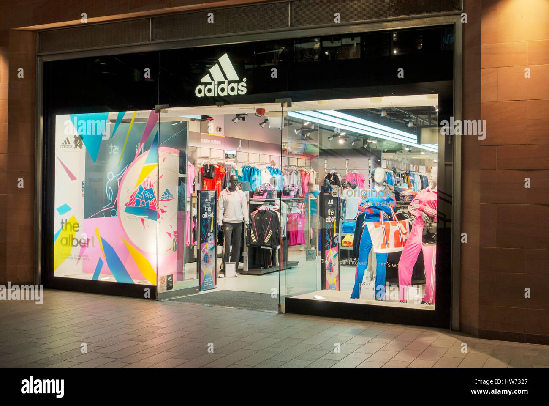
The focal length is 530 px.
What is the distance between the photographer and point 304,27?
593 centimetres

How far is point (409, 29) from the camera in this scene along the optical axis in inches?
216

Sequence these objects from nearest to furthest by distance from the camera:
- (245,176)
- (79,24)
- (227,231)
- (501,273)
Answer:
(501,273) < (79,24) < (227,231) < (245,176)

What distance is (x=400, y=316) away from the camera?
5484 mm

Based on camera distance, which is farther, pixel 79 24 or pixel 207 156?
pixel 207 156

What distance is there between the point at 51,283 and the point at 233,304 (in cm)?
276

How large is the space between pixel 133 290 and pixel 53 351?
242cm

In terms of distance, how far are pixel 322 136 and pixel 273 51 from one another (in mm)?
1136

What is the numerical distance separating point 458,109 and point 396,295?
6.58 feet

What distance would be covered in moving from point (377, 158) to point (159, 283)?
3150 millimetres

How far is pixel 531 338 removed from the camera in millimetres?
4781

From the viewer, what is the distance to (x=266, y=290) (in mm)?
7434

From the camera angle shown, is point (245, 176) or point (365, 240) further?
point (245, 176)

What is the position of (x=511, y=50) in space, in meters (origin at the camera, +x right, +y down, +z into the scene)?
(2.17, -1.39, 4.83)

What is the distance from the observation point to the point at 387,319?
5.54m

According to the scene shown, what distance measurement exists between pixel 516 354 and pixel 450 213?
4.81 ft

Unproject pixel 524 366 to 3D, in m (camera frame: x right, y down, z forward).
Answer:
(1.95, 1.27, 4.13)

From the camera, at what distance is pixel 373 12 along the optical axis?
5629mm

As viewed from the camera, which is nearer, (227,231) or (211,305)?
(211,305)

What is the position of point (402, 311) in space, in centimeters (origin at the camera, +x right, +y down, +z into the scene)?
(132, 112, 548)

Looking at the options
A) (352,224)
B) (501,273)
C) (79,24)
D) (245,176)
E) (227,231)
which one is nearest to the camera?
(501,273)

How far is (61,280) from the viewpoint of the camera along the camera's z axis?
7.32m

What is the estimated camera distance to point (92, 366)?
13.1 ft
